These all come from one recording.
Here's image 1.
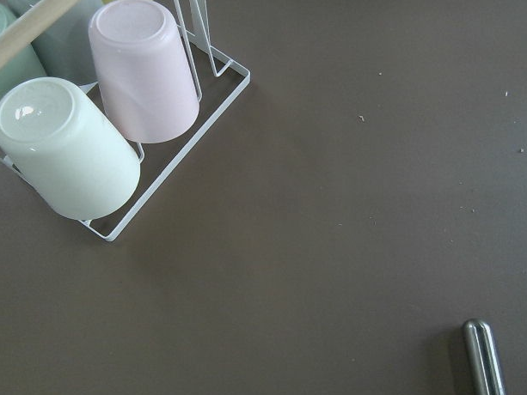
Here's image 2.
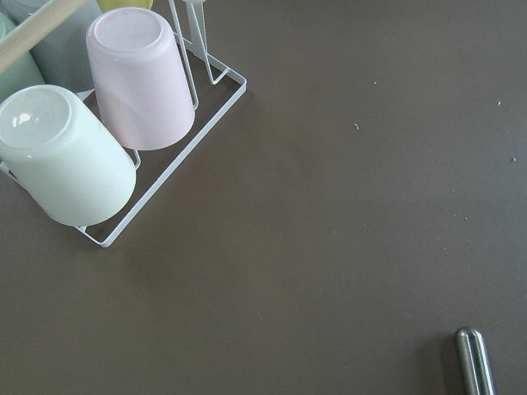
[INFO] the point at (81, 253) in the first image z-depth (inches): 14.6
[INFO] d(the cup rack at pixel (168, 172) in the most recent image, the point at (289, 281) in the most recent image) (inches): 6.4
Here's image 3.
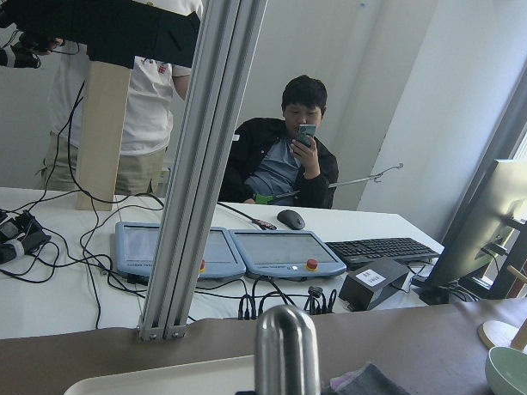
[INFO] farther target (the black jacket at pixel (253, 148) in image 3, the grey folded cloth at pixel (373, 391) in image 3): black jacket
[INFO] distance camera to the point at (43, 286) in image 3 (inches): 30.7
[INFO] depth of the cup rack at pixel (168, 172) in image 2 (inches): 15.8
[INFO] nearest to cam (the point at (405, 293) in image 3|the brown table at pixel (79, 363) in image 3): brown table at pixel (79, 363) in image 3
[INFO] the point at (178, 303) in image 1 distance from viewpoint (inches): 14.3
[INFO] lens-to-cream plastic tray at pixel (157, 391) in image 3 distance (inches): 20.0
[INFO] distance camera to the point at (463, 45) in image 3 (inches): 88.5
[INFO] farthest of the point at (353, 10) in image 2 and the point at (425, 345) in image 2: point at (353, 10) in image 2
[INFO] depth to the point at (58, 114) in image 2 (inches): 9.5
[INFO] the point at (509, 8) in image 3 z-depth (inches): 89.7
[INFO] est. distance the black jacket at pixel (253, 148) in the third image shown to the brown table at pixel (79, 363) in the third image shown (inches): 54.3
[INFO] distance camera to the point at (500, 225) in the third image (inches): 40.3
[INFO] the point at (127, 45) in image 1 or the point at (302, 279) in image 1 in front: point at (127, 45) in image 1
